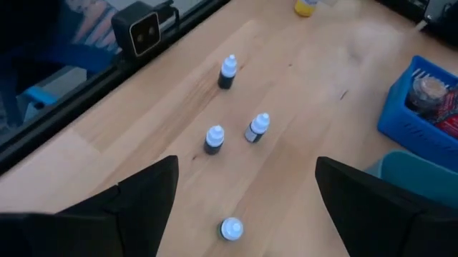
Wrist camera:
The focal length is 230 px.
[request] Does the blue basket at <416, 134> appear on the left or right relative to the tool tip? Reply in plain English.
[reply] right
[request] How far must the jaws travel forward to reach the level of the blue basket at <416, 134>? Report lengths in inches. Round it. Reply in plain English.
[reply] 6 inches.
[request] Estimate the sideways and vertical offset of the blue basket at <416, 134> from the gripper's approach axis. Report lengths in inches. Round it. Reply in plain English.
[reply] You'd move 9 inches right and 2 inches down.
